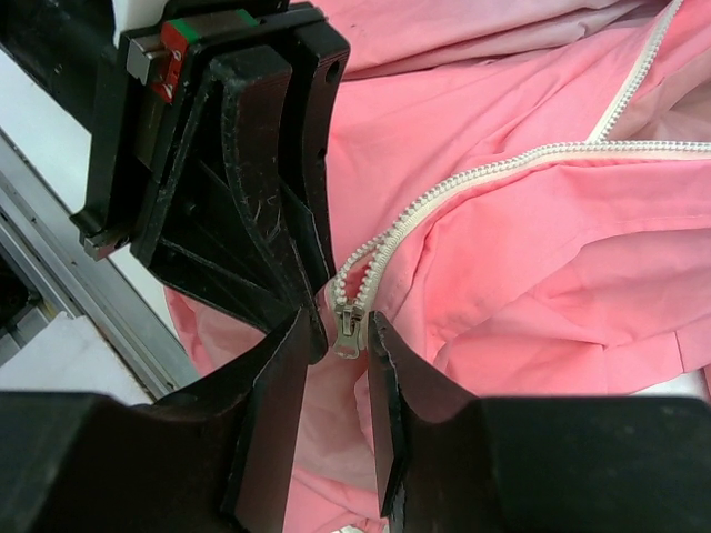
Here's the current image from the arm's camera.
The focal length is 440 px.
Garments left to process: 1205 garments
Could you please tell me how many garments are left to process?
There are 1205 garments left to process.

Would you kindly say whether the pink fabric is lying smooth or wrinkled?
Wrinkled

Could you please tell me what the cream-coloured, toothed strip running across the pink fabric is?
A zipper

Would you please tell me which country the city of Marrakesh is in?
Marrakesh is in Morocco.

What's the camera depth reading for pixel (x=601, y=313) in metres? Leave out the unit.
0.249

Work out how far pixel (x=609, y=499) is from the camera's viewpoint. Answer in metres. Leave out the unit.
0.030

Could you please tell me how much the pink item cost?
I'm sorry, but the photo doesn't show how much the pink item cost.

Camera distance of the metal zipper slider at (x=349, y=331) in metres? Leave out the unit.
0.173

